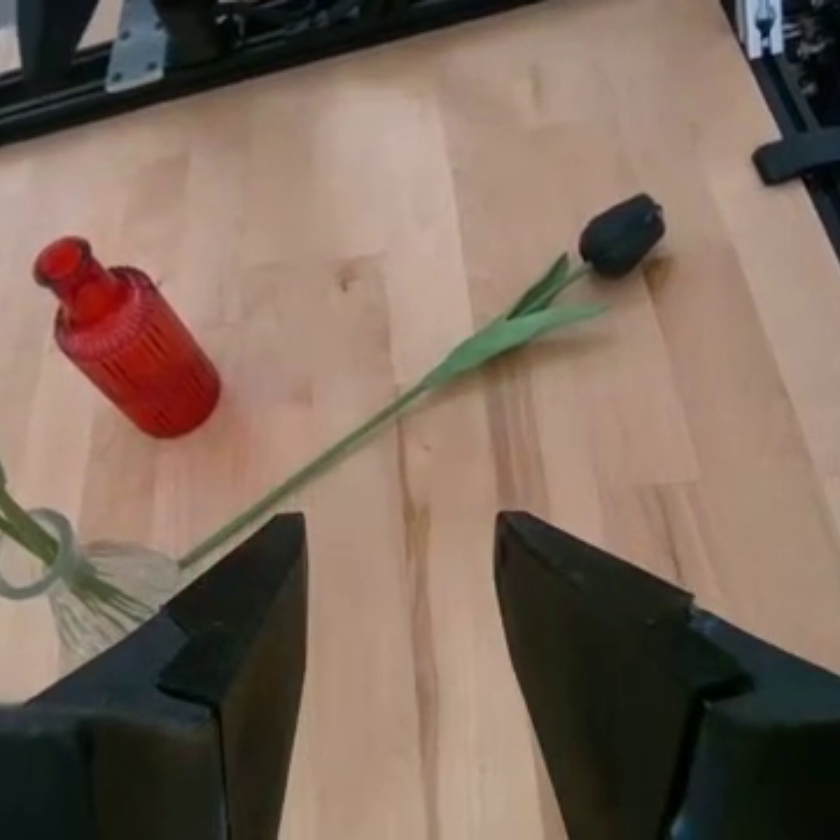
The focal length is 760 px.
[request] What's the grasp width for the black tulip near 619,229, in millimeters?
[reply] 32 mm
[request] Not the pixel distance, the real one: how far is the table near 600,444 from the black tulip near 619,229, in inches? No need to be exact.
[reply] 4 in
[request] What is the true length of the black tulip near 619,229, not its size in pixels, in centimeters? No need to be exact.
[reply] 4 cm
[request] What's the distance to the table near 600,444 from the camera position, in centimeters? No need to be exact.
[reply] 37 cm
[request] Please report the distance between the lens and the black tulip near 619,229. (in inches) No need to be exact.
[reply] 15 in
